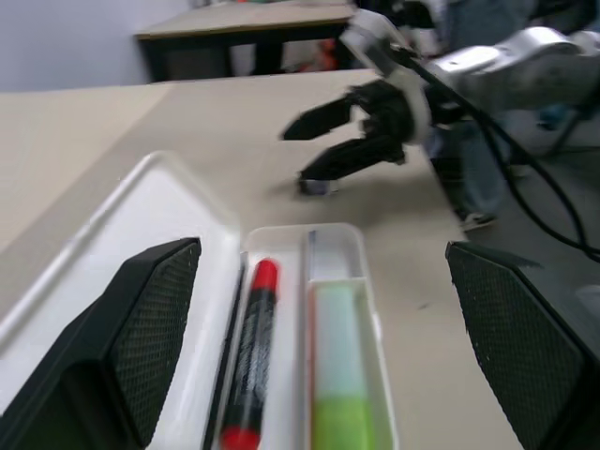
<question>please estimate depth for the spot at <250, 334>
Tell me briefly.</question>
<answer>Depth: 22 cm.</answer>
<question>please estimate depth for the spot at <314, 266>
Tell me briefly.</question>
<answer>Depth: 28 cm.</answer>
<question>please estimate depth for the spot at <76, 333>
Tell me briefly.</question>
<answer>Depth: 6 cm.</answer>
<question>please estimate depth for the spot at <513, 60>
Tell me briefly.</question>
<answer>Depth: 29 cm.</answer>
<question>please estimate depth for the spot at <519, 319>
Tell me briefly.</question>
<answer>Depth: 7 cm.</answer>
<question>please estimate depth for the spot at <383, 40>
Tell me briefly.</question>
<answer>Depth: 28 cm.</answer>
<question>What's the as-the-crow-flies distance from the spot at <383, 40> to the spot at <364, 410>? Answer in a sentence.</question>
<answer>It comes to 26 cm.</answer>
